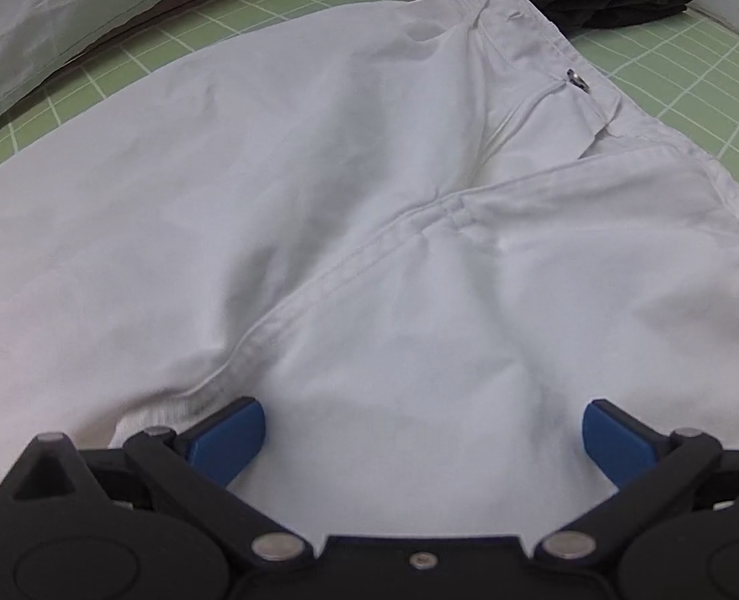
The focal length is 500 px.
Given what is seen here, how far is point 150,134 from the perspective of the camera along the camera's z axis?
24.4 centimetres

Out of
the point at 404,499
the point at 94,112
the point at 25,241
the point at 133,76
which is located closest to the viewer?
the point at 404,499

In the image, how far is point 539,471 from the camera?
0.417 feet

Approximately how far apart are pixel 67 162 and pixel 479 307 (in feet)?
0.78

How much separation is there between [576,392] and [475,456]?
0.04 m

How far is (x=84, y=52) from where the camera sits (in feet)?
1.12

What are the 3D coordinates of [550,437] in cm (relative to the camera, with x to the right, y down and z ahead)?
(5.1, 4.0, 13.3)

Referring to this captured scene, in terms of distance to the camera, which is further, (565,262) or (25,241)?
(25,241)

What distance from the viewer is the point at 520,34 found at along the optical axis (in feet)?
0.84

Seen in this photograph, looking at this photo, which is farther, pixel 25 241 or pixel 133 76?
pixel 133 76

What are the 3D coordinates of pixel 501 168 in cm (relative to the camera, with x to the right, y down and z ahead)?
(5.6, -5.7, 20.4)

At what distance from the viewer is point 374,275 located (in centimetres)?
16.0

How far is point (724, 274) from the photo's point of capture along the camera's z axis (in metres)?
0.14

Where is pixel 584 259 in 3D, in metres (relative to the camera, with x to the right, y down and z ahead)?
(0.076, -0.014, 0.166)

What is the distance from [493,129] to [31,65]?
340 mm

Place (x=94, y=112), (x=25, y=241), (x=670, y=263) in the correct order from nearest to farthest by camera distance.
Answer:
(x=670, y=263), (x=25, y=241), (x=94, y=112)

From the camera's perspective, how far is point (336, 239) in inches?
6.74

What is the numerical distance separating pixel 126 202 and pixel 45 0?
21.3 centimetres

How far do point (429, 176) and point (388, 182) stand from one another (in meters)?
0.02

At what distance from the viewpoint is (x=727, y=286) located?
0.14m

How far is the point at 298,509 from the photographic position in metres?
0.12

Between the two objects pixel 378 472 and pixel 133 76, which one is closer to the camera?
pixel 378 472

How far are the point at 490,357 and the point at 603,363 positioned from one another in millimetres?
40
